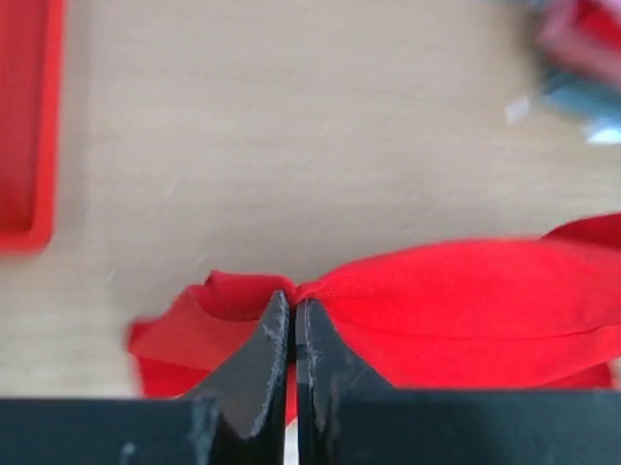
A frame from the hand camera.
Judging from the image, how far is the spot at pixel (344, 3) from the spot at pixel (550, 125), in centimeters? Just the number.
33.4
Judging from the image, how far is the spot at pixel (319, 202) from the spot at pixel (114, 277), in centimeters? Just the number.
22.4
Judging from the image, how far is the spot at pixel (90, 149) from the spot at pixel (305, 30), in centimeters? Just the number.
30.0
